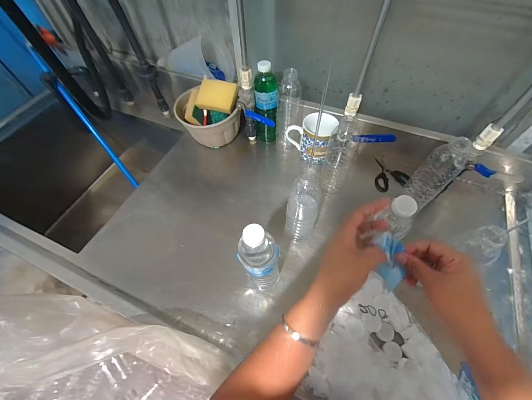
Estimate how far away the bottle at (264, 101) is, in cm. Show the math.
Edges: (266, 60), (266, 142)
Physical span ≈ 21.3 cm
Span in the image = 142 − 60 = 82 px
Focal length ≈ 250 px
Distance from the camera = focal length × physical span / span in the image = 250 × 21.3 / 82 = 64.9 cm
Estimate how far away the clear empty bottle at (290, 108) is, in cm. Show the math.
Edges: (292, 67), (285, 150)
Physical span ≈ 20.9 cm
Span in the image = √((292 − 285)² + (150 − 67)²) = 83 px
Distance from the camera = focal length × physical span / span in the image = 250 × 20.9 / 83 = 63.0 cm
